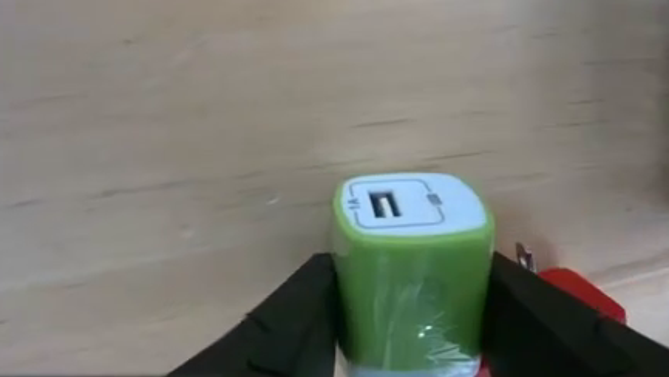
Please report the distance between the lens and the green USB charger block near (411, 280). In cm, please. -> Roughly 8.3 centimeters
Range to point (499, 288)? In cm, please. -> Roughly 8.7 centimeters
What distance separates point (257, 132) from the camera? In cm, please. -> Roughly 9.9 centimeters
